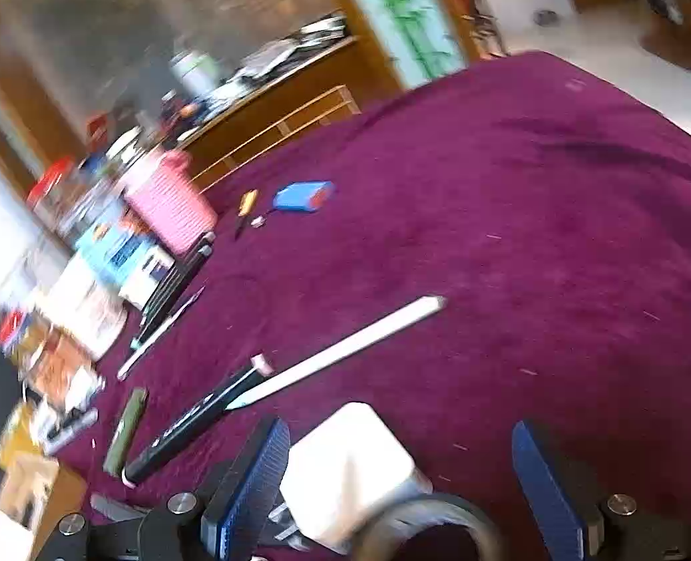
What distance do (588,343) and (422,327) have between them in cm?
8.8

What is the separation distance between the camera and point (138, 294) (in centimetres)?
49.6

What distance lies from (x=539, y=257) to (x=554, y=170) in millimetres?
90

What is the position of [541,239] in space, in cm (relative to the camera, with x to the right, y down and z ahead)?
(10.9, -2.5, 21.1)

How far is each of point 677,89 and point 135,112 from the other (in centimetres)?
260.4

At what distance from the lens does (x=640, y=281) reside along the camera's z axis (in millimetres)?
155

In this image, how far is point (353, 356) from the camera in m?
0.224

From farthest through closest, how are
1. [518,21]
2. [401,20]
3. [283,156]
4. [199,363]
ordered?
[518,21]
[401,20]
[283,156]
[199,363]

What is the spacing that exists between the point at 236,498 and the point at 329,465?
0.081 m

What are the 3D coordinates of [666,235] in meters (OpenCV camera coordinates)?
(0.162, -0.027, 0.162)

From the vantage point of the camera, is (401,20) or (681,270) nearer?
(681,270)

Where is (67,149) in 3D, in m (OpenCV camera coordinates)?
(-1.170, -0.559, 1.354)

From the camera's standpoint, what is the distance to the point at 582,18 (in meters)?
3.083

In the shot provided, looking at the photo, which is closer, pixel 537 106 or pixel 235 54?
pixel 537 106

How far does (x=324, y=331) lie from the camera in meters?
0.257

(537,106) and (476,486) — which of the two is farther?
(537,106)

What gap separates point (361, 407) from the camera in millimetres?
165

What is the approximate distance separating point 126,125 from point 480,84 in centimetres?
140.5

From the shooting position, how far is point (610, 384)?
0.433 feet

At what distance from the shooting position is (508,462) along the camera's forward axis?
0.444ft

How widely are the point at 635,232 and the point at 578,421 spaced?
113 millimetres

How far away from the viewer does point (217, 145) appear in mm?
1170

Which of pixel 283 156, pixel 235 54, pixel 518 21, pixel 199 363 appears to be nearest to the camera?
pixel 199 363
